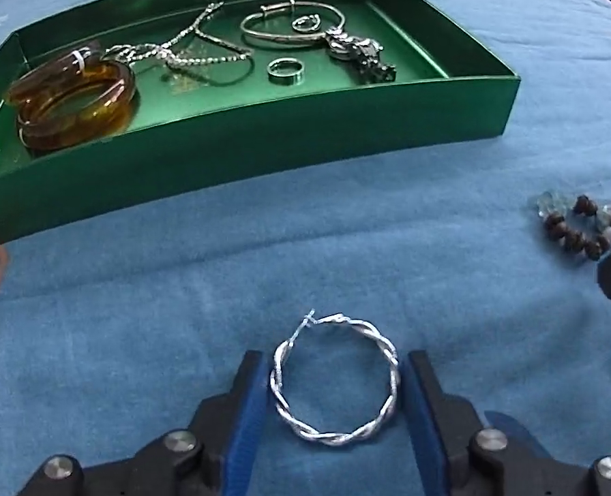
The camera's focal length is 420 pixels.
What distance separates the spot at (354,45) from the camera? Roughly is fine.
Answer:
around 217 mm
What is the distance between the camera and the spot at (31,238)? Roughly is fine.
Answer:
around 154 mm
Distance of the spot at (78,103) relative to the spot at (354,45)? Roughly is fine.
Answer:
around 164 mm
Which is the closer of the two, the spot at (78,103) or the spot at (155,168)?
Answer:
the spot at (155,168)
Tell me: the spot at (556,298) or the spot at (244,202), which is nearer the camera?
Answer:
the spot at (556,298)
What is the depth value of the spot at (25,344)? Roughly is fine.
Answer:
around 127 mm
